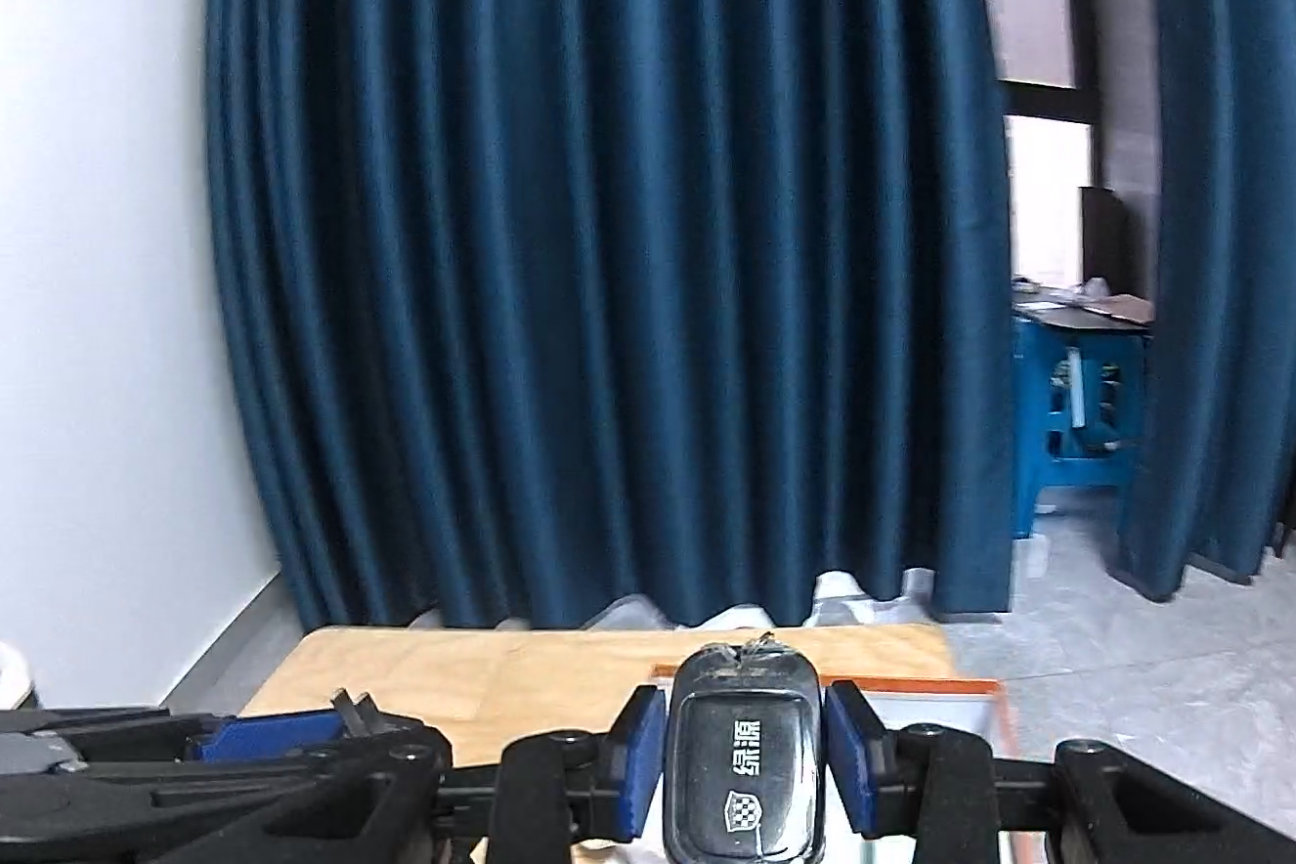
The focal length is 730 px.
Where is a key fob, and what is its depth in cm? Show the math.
Location: (744, 786)
Endpoints: (666, 764), (822, 764)
Span in pixels = 822 − 666 = 156 px
Actual span ≈ 2.6 cm
Depth = focal length × actual span ÷ span in pixels = 730 × 2.6 ÷ 156 = 12.2 cm
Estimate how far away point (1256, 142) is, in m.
0.84
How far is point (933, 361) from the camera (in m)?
1.04
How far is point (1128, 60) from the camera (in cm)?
192.2
